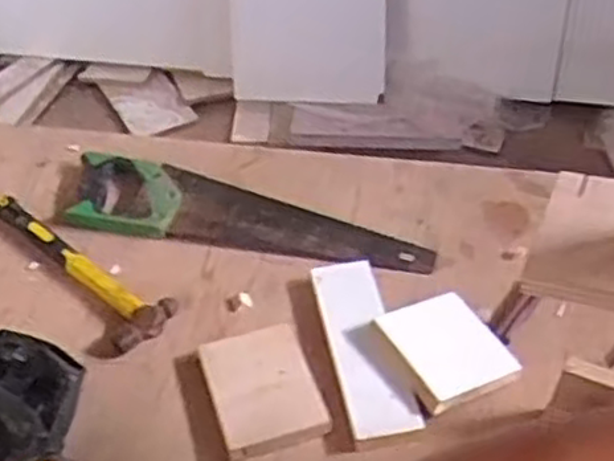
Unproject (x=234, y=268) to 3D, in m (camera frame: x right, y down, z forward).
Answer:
(-0.078, 0.041, 0.917)

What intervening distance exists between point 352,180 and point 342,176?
14 millimetres

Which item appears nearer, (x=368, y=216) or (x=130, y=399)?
(x=130, y=399)

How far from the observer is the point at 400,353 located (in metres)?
0.785

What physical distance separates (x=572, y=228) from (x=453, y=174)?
1.447ft

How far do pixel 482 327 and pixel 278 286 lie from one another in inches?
8.44

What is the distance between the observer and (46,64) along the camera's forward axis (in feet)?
8.156

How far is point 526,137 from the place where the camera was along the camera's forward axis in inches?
86.11

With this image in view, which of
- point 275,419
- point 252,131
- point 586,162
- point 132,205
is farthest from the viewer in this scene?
point 252,131

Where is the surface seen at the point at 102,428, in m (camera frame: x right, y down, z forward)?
(-0.185, 0.179, 0.770)

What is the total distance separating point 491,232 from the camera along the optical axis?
950 mm

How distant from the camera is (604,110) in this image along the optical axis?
2.223 m

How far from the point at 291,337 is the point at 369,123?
145.5 centimetres

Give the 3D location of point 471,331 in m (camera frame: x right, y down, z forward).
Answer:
(0.158, 0.097, 0.819)

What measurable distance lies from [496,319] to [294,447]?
0.243m

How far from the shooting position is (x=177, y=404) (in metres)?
0.793

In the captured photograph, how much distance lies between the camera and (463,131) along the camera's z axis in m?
2.207

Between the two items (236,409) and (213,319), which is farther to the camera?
(213,319)

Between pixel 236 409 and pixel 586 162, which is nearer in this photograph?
pixel 236 409

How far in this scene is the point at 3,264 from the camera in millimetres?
926

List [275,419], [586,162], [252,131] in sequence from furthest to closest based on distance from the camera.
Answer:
[252,131], [586,162], [275,419]

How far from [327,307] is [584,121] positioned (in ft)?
5.091

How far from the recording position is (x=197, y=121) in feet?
7.916
